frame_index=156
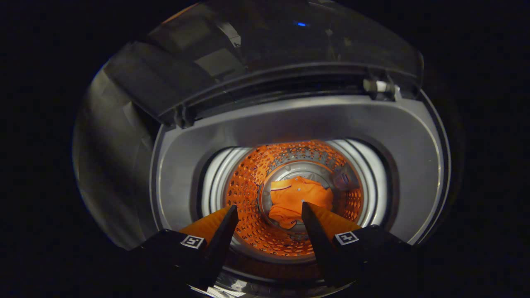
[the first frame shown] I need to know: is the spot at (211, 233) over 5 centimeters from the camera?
yes
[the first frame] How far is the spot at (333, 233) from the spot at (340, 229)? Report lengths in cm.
0.7
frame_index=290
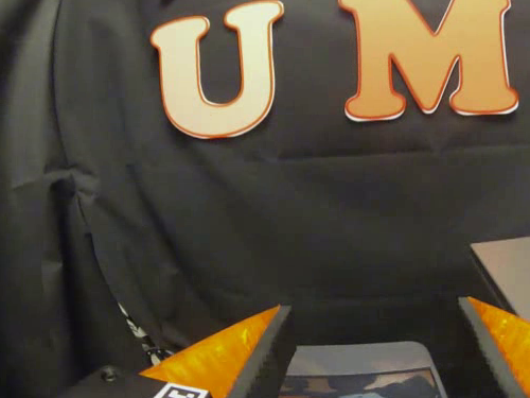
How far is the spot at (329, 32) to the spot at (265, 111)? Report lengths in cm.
22.2
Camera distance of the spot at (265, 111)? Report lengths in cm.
66.6
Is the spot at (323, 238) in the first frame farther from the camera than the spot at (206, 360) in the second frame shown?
no
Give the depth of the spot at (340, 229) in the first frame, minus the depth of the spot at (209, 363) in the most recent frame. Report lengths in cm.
-3.1
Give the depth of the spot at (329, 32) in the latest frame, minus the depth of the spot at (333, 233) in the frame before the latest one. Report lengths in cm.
52.1
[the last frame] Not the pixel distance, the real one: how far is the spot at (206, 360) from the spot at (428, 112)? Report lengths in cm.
63.3
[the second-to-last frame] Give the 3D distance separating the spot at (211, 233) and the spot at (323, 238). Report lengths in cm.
8.6
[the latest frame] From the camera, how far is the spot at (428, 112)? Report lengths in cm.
58.1
